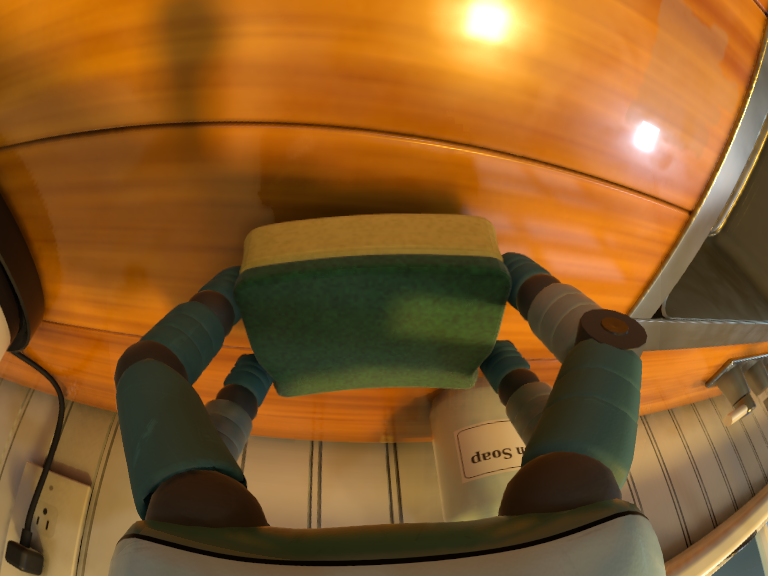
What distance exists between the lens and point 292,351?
0.119 meters

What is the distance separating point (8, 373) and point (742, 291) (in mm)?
862

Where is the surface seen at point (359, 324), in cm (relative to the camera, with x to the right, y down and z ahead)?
(-0.8, 1.2, 11.4)

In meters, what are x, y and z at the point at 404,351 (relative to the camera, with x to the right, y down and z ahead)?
(0.007, 0.023, 0.125)

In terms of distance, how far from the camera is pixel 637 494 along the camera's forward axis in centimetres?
26.5

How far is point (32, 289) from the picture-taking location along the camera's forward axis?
0.136 metres

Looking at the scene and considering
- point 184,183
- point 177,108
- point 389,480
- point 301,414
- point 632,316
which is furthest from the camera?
point 389,480

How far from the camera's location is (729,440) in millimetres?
312

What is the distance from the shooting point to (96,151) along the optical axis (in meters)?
0.105

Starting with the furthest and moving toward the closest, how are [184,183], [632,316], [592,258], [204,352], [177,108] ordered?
[632,316] → [592,258] → [184,183] → [177,108] → [204,352]

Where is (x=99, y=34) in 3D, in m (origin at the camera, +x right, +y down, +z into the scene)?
(-0.104, -0.092, 0.074)

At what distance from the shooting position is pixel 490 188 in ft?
0.441

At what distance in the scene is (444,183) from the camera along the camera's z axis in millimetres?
132

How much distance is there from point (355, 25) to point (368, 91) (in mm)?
24

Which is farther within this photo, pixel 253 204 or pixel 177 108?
pixel 253 204

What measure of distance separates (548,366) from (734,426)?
48.3 centimetres

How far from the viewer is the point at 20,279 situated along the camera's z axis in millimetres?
123

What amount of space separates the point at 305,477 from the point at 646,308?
0.287m

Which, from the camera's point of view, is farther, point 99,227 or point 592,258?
point 592,258

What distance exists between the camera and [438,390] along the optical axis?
23.6 centimetres

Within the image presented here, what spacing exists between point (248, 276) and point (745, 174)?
642 millimetres

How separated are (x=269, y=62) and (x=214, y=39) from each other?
0.072 feet

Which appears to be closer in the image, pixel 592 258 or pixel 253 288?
pixel 253 288
